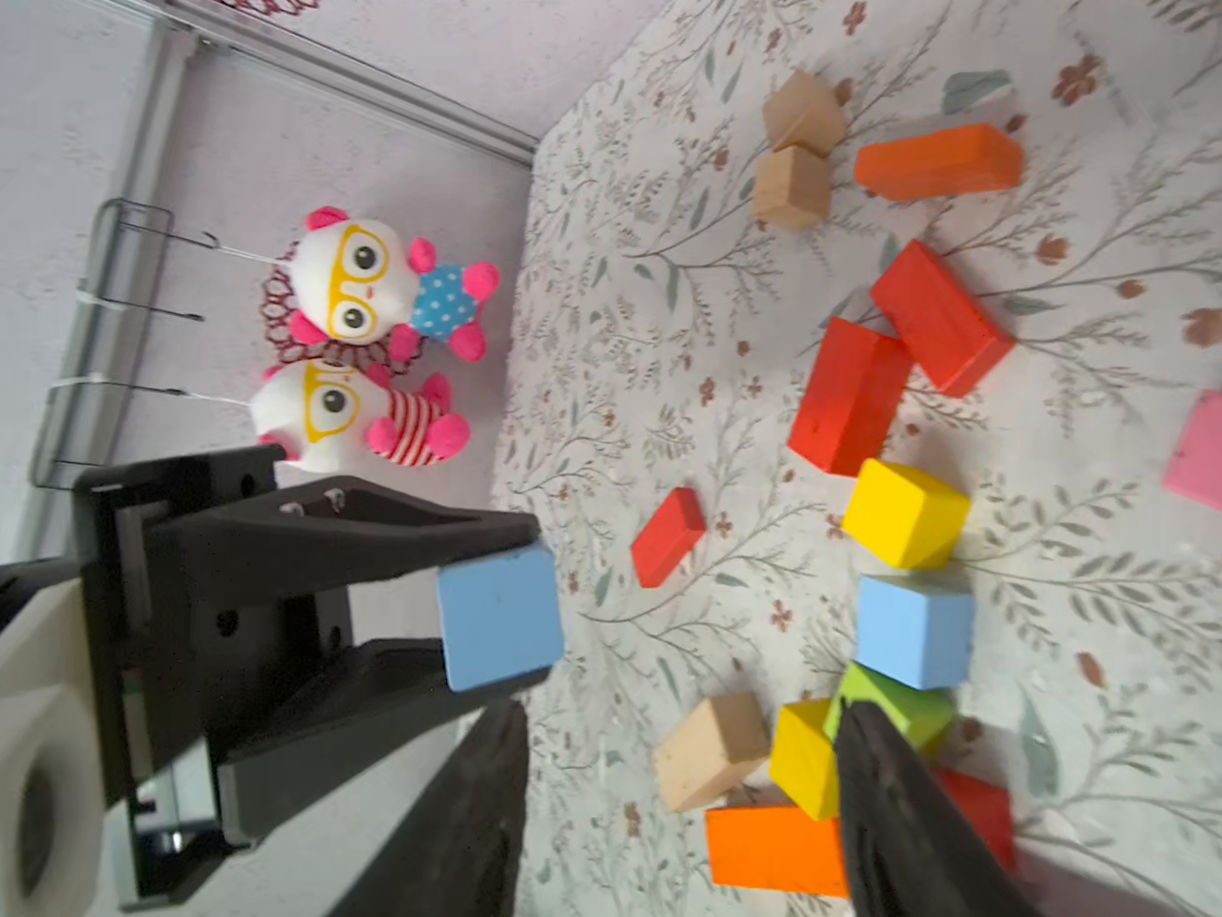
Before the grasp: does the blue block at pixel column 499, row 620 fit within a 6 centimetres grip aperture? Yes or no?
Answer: Yes.
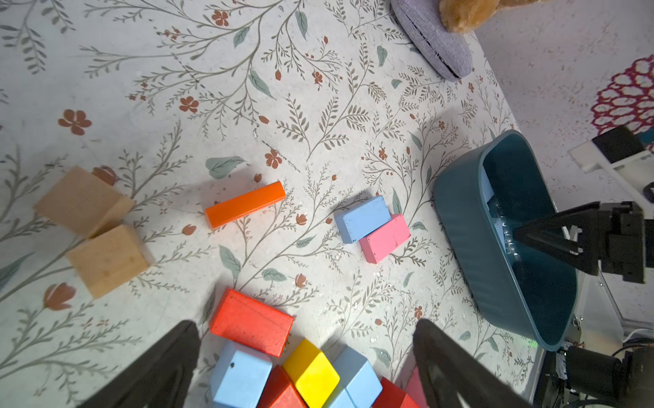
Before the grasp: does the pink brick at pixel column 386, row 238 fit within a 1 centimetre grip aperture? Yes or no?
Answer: No.
